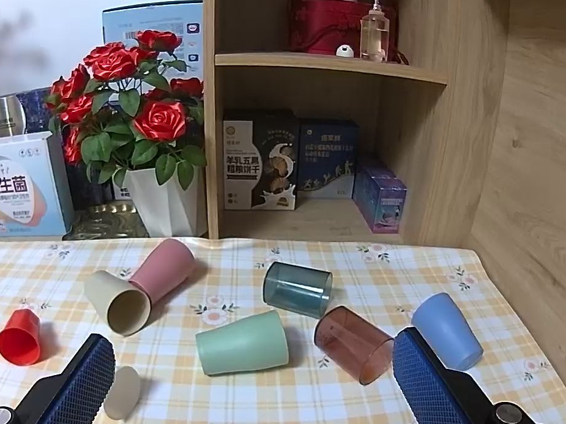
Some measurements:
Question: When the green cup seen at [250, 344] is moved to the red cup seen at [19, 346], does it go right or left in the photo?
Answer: Left.

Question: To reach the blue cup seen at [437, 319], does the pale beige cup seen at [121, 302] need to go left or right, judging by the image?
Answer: Right.

